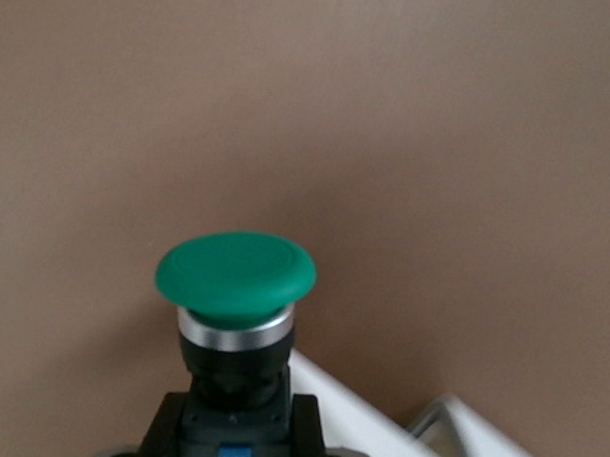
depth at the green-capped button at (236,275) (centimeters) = 13.7
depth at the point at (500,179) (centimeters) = 35.0
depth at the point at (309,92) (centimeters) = 33.8
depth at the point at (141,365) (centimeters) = 38.9
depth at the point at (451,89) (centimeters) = 33.6
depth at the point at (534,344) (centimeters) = 37.9
